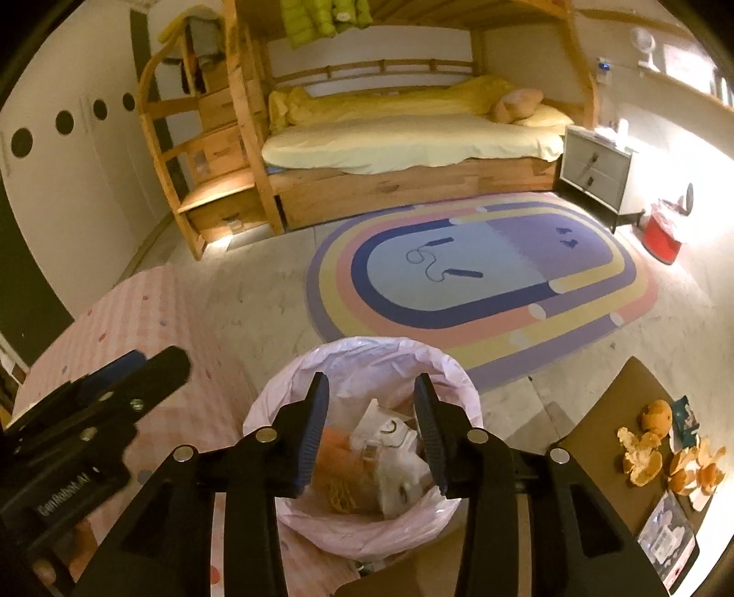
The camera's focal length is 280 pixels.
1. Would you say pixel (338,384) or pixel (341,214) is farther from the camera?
pixel (341,214)
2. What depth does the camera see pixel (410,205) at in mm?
1241
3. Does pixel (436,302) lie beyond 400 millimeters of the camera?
Yes
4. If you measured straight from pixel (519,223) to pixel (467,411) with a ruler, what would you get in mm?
1062
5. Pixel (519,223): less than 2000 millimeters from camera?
Yes
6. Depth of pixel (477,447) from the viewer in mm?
74
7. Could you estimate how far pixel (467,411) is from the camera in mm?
286
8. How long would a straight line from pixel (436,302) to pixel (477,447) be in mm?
746
